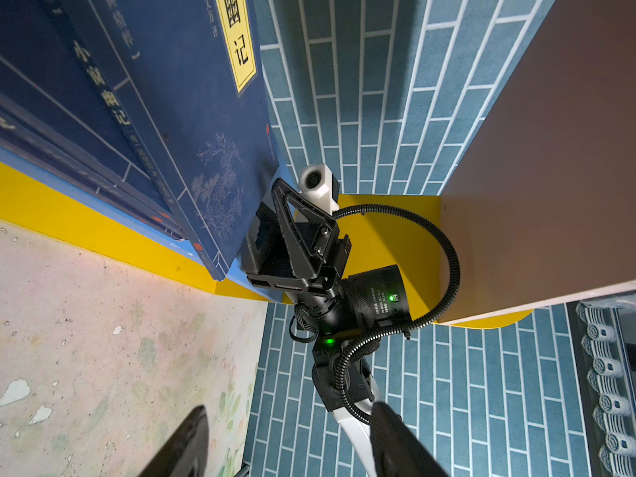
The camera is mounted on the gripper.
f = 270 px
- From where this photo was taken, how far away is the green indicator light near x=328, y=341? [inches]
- approx. 11.1 inches
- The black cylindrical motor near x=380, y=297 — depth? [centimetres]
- approx. 26.6 centimetres
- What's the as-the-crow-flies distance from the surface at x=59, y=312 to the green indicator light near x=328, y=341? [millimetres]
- approx. 266 millimetres
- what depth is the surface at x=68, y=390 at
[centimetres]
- approx. 23.1 centimetres
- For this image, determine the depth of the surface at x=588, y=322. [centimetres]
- approx. 77.1 centimetres
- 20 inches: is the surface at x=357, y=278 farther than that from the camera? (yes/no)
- no
